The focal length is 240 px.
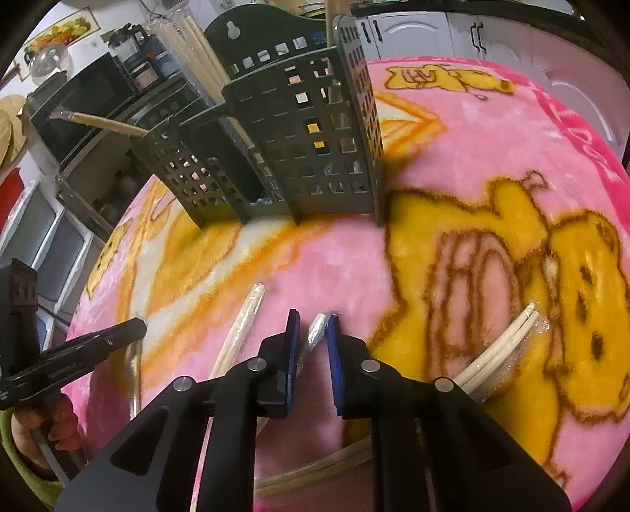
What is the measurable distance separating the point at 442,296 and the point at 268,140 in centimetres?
12.5

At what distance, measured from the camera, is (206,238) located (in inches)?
8.03

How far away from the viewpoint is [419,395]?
66mm

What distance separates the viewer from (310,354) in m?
0.118

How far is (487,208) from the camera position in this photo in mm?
124

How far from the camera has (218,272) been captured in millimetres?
174

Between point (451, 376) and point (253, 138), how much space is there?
0.516 ft

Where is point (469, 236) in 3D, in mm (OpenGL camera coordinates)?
(92, 13, -120)

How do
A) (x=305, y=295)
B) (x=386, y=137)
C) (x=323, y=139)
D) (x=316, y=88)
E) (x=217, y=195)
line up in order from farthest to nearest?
(x=386, y=137)
(x=217, y=195)
(x=305, y=295)
(x=323, y=139)
(x=316, y=88)

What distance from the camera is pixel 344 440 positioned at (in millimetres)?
88

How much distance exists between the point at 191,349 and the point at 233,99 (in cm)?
15.7

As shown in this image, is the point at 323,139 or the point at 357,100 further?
the point at 323,139

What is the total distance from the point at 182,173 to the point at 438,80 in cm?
36.1

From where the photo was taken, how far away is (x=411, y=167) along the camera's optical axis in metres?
0.166

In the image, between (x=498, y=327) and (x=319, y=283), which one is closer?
(x=498, y=327)

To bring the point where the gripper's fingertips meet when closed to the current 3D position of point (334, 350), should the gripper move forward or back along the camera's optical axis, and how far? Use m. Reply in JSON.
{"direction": "back", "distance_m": 0.037}

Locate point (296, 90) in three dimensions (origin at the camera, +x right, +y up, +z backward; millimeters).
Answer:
(-8, 77, -91)

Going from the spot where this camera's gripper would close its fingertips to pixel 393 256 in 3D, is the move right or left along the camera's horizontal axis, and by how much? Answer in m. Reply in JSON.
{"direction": "right", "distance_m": 0.045}

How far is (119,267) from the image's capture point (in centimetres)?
25.8

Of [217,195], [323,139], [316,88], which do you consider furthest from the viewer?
[217,195]

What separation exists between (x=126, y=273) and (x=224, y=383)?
269 mm

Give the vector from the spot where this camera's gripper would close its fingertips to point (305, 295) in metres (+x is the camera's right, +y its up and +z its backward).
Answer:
(-0.005, 0.015, -0.009)

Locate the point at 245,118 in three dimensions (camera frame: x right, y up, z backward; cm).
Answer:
(-3.6, 7.4, -10.9)

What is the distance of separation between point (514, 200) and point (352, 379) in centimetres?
15.5

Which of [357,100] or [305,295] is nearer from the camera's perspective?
[357,100]

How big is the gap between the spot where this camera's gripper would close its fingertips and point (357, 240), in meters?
0.058

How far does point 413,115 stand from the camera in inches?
8.26
